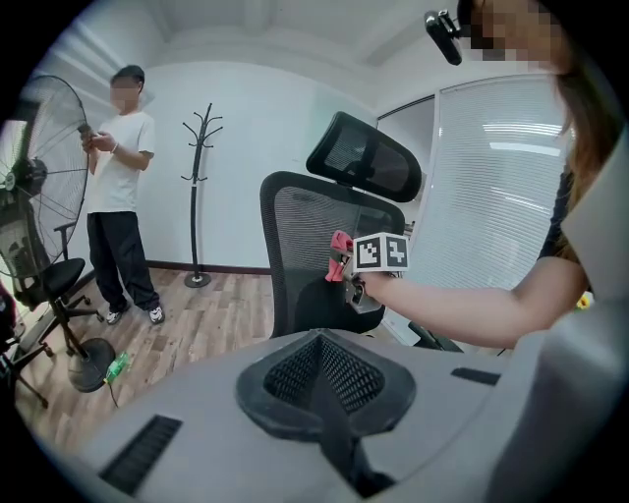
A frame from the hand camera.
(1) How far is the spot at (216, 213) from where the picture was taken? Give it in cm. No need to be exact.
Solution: 139 centimeters.
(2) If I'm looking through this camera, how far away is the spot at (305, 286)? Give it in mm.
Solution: 417 millimeters.
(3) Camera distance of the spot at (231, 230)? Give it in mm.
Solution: 1503 millimeters.
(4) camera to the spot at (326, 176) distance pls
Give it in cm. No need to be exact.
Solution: 35 centimeters.
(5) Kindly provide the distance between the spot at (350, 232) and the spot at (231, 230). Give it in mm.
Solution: 1488 millimeters.
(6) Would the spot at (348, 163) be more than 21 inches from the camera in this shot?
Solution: No.
